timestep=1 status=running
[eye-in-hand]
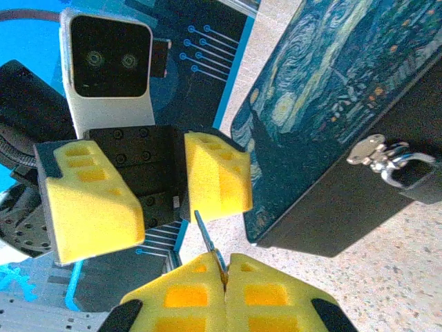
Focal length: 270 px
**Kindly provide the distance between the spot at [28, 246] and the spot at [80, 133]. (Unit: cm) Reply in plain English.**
The straight-line distance between the spot at [28, 246] and the spot at [80, 133] is 18.2 cm.

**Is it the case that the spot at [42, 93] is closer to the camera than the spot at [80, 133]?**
Nope.

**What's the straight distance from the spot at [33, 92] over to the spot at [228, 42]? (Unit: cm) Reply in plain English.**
As the crow flies, the spot at [33, 92] to the spot at [228, 42] is 64.5 cm.

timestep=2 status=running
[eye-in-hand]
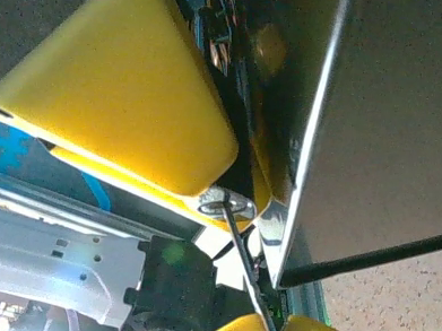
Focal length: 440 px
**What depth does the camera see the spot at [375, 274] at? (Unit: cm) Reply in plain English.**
The z-distance from the camera to the spot at [375, 274] is 33.5 cm.

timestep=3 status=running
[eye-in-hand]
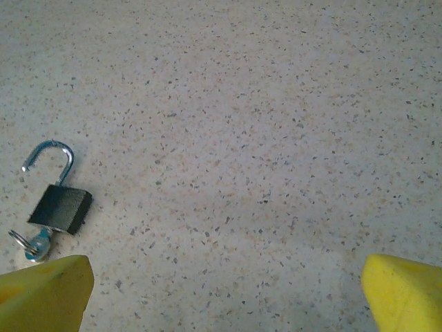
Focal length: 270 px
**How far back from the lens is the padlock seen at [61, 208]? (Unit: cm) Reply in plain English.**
Along the camera's viewing axis, the padlock seen at [61, 208] is 17.1 cm out.

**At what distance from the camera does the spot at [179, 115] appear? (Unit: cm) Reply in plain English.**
Looking through the camera, the spot at [179, 115] is about 21.9 cm away.

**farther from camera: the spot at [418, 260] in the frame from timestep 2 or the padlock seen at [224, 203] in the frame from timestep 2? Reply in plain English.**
Seen from the camera, of the spot at [418, 260] in the frame from timestep 2 and the padlock seen at [224, 203] in the frame from timestep 2 the further one is the spot at [418, 260] in the frame from timestep 2.

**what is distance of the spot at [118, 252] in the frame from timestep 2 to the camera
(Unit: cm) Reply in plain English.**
The estimated depth of the spot at [118, 252] in the frame from timestep 2 from the camera is 38.9 cm.

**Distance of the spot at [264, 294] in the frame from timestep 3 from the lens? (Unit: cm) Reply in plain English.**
The depth of the spot at [264, 294] in the frame from timestep 3 is 15.1 cm.

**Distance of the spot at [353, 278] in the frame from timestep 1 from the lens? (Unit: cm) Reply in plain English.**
The spot at [353, 278] in the frame from timestep 1 lies at roughly 22.2 cm from the camera.

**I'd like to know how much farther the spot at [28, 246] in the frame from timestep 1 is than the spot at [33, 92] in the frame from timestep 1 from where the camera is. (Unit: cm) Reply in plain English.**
The distance from the camera to the spot at [28, 246] in the frame from timestep 1 exceeds that to the spot at [33, 92] in the frame from timestep 1 by 6.9 cm.

